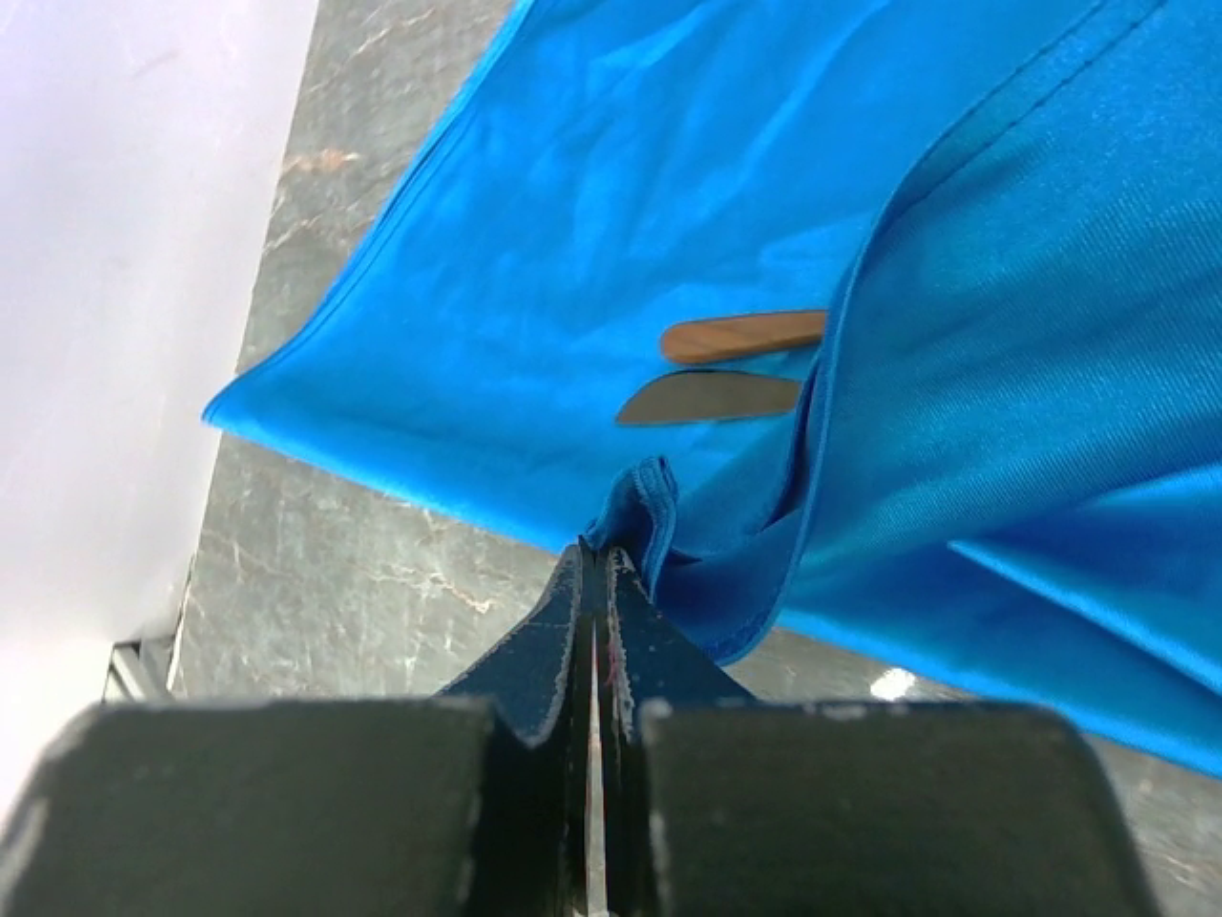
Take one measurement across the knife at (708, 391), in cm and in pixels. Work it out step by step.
Real size ≈ 1.4 cm
Edges: (707, 371), (710, 419)
Size in pixels = √((710 − 707)² + (419 − 371)²) = 48 px
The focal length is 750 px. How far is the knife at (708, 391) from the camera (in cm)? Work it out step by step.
Depth = focal length × real size ÷ size in pixels = 750 × 1.4 ÷ 48 = 21.9 cm
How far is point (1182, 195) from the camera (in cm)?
13.8
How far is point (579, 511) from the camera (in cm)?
22.9
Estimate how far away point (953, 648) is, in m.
0.16
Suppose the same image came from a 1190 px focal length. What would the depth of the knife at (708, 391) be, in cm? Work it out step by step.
Depth = focal length × real size ÷ size in pixels = 1190 × 1.4 ÷ 48 = 34.7 cm
